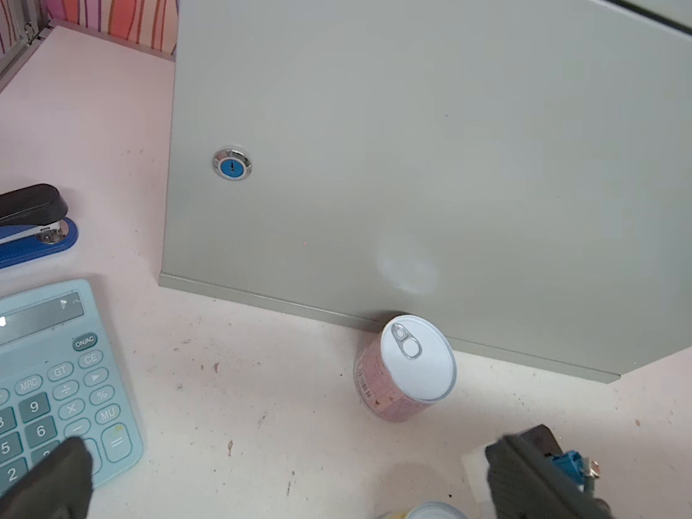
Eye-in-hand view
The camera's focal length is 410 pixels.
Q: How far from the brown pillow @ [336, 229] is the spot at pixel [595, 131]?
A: No brown pillow in view, so I can't say.
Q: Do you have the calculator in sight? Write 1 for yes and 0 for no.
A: 1
